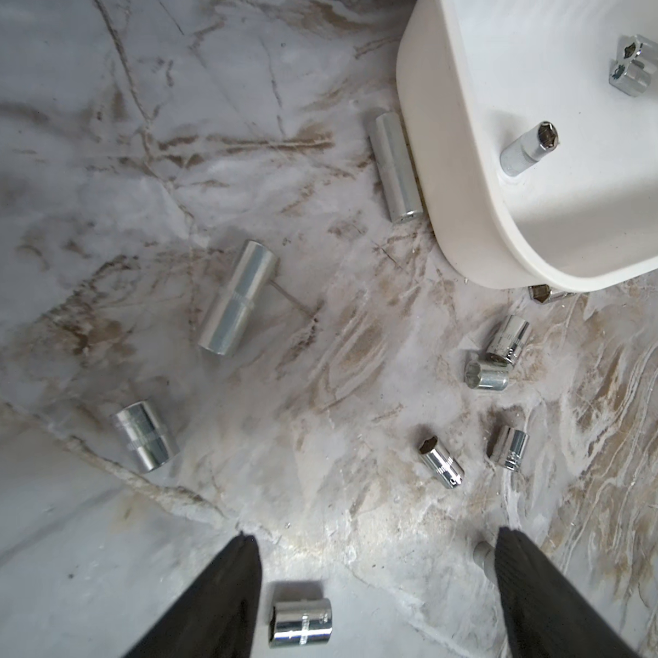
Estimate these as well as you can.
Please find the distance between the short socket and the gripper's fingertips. 9.6 centimetres.
